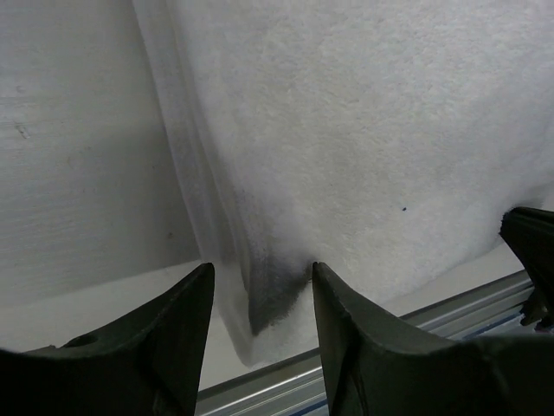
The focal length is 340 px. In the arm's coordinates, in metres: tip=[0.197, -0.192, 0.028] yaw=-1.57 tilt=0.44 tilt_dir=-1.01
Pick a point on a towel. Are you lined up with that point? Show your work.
Towel: at (364, 138)
Going straight down, the gripper lands at: (264, 266)
Offset right in the image ≈ 0.042 m
Offset up in the image ≈ 0.053 m
Image right, in the arm's axes = (cos(yaw), sin(yaw)) = (cos(-1.57), sin(-1.57)) = (0.001, -1.000)
Image up, in the arm's axes = (-sin(yaw), cos(yaw)) = (1.000, 0.001)
Move = offset right × image right + offset up × image up = 0.042 × (0.001, -1.000) + 0.053 × (1.000, 0.001) = (0.053, -0.042) m
Goal = tip + move = (0.197, -0.192) + (0.053, -0.042) = (0.250, -0.234) m
Length of the move = √(0.053² + (-0.042)²) = 0.068 m
Lined up (within 0.02 m)? 0.068 ≥ 0.02, so no
